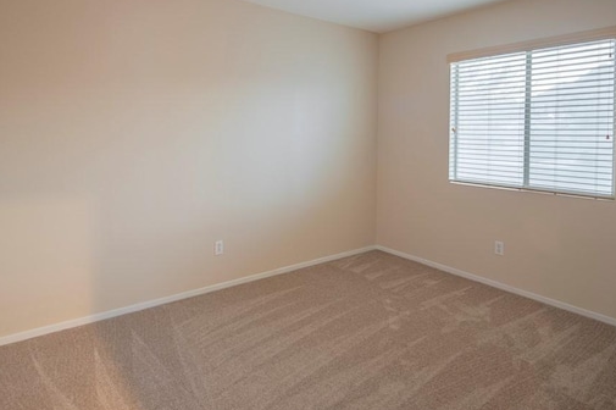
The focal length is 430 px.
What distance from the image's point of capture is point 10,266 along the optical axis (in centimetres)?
261

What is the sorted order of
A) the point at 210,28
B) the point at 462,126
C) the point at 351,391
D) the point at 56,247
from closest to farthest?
1. the point at 351,391
2. the point at 56,247
3. the point at 210,28
4. the point at 462,126

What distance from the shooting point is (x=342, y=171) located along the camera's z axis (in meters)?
4.59

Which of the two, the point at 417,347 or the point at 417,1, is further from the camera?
the point at 417,1

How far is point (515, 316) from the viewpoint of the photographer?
3.31 metres

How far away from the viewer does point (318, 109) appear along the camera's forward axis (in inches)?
169

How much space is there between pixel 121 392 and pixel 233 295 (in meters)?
1.41

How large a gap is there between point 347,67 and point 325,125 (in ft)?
2.21

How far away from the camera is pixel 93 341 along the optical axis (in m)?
2.72

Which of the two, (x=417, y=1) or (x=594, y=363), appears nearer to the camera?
(x=594, y=363)

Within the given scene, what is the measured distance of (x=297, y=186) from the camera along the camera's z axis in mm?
4178

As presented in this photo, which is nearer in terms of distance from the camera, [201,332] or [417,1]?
[201,332]

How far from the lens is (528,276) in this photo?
371 centimetres

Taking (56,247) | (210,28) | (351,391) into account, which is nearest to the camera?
(351,391)

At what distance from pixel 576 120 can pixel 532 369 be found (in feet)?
6.24

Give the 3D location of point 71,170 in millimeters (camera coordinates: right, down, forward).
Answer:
(-1610, -237, 2784)

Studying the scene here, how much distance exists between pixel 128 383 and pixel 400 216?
328 centimetres

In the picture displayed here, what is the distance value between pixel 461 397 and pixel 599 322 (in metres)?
1.65

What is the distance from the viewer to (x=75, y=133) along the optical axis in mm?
2778

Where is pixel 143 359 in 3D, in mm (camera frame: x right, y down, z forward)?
(-1000, 933, 2531)

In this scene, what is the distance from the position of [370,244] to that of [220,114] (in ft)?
7.95

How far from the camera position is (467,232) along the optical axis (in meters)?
4.13

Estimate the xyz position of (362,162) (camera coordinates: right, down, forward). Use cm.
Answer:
(60, -47, 478)
